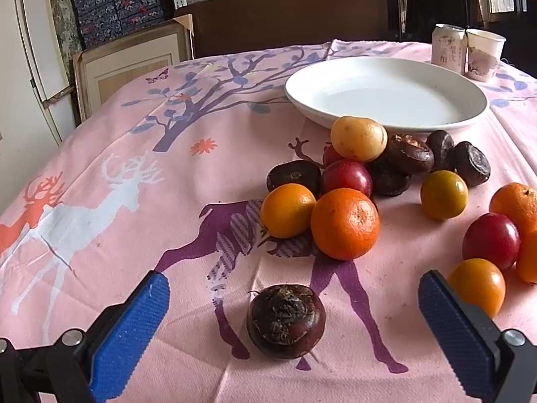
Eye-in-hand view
**Zoomed in at the top of this image and scrolling down, which of the pale yellow fruit located at 359,139 or the dark fruit located at 287,313 comes into view first?**
the pale yellow fruit

**A guess about which side of the chestnut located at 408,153 the dark fruit located at 287,313 is on turned out correct. Which side was guessed, left or right?**
left

**After exchanging the positions of the dark fruit located at 287,313 and the chestnut, would the camera see the chestnut as the more distant of the two?**
no

**Moving straight from the camera at a steady speed, which of the dark fruit located at 287,313 or the pale yellow fruit located at 359,139 would be reached later?**
the pale yellow fruit

**If I'm facing the camera, should I look to my right or left of the dark fruit located at 287,313 to find the chestnut?**
left

